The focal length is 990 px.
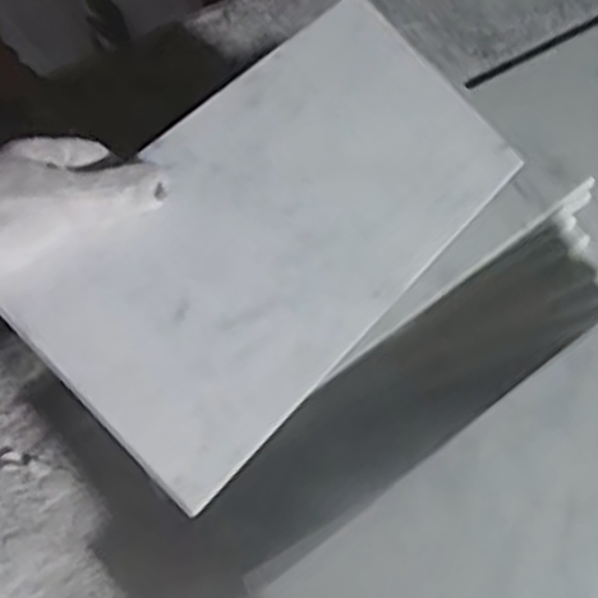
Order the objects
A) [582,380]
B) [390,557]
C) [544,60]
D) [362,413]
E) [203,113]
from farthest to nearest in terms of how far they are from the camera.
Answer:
[544,60], [362,413], [203,113], [582,380], [390,557]

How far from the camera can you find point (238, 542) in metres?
0.583

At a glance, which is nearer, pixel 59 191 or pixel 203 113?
pixel 59 191

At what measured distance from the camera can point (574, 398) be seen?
1.585ft

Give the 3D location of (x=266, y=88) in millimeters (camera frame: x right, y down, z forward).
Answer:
(-19, -121, 563)

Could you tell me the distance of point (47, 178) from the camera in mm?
473

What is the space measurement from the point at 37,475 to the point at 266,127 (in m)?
0.263

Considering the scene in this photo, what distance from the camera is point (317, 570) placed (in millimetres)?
421

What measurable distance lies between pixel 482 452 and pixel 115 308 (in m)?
0.187

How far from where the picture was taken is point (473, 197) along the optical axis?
59.2cm

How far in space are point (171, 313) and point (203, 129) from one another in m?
0.109

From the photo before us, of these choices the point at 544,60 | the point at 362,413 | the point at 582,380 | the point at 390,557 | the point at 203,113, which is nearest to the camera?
the point at 390,557

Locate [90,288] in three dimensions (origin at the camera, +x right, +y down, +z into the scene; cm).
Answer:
(-10.2, -0.6, 47.7)

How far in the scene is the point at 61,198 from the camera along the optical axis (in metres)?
0.467

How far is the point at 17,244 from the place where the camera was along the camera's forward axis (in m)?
0.455

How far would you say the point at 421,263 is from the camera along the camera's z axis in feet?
1.844

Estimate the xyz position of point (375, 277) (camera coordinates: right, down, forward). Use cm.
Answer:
(4.2, -1.2, 54.8)

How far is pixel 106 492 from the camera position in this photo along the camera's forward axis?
614 millimetres

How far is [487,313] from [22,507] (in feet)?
1.037

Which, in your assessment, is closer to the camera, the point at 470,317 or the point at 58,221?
the point at 58,221

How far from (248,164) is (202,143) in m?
0.029

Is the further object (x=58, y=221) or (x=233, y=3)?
(x=233, y=3)

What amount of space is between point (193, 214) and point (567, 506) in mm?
232
